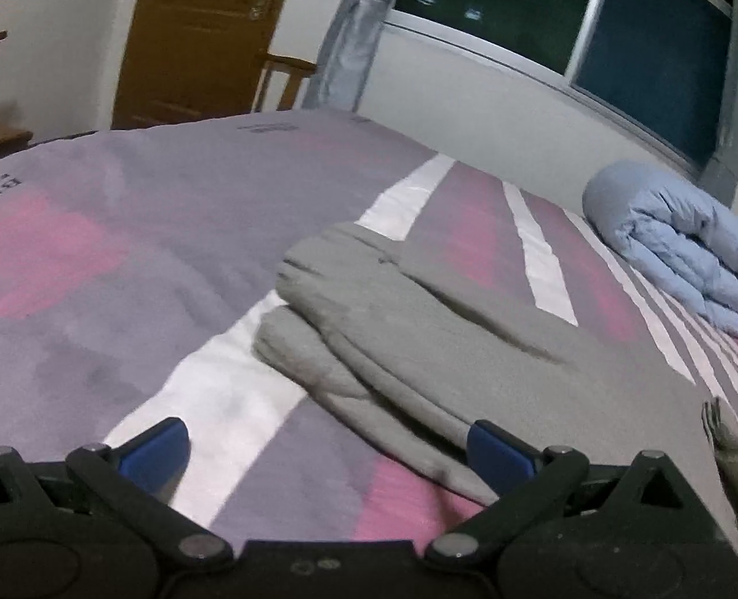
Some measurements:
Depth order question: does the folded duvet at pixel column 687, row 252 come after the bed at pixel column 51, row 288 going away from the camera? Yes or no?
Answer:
yes
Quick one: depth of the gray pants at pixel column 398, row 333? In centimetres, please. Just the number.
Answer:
21.3
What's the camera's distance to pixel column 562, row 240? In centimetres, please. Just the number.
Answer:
76.1
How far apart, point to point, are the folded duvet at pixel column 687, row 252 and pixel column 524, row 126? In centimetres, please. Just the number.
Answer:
99.2
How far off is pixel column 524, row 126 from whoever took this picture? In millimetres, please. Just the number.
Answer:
1607
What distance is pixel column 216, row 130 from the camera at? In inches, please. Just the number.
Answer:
23.2
